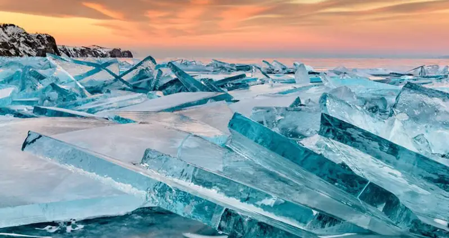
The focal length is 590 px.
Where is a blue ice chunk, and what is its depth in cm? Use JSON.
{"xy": [297, 155], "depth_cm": 345.9}
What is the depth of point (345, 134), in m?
3.616
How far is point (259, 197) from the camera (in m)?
3.258
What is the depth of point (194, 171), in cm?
336.9
